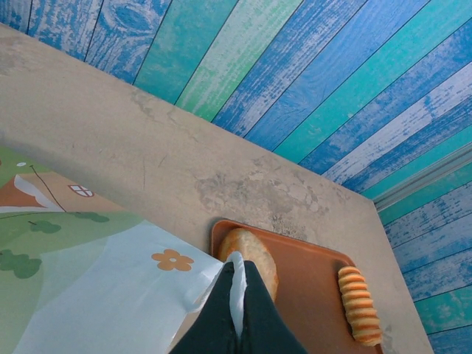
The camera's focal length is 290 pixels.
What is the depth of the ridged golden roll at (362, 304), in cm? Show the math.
Actual size ~ 5.7 cm
Edges: (345, 310), (373, 301)
Apparent size = sqrt((373 - 345)**2 + (310 - 301)**2) = 29 px
Distance = focal length * actual size / apparent size = 290 * 5.7 / 29 = 57.0 cm
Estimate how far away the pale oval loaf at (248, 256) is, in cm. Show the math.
Actual size ~ 9.9 cm
Edges: (225, 238), (277, 278)
Apparent size = sqrt((277 - 225)**2 + (278 - 238)**2) = 66 px
Distance = focal length * actual size / apparent size = 290 * 9.9 / 66 = 43.5 cm
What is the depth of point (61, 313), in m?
0.211
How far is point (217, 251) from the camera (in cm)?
45.5
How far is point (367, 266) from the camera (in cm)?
70.6
